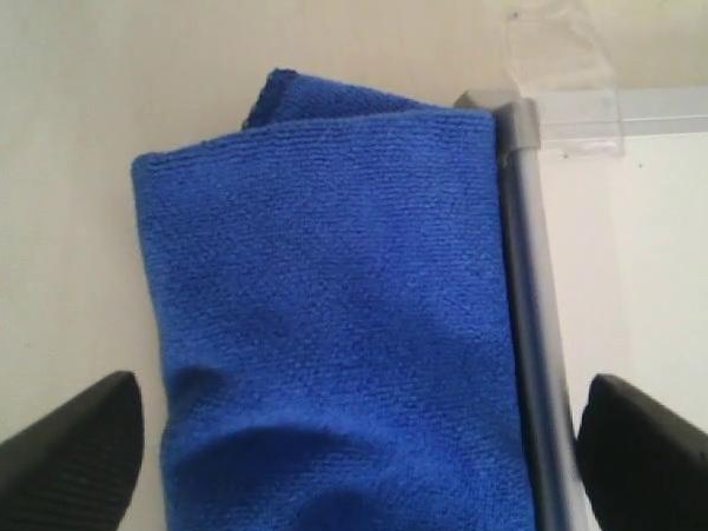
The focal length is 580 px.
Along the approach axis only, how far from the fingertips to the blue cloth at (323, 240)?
0.8 centimetres or so.
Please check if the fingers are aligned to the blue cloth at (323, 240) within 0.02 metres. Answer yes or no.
no
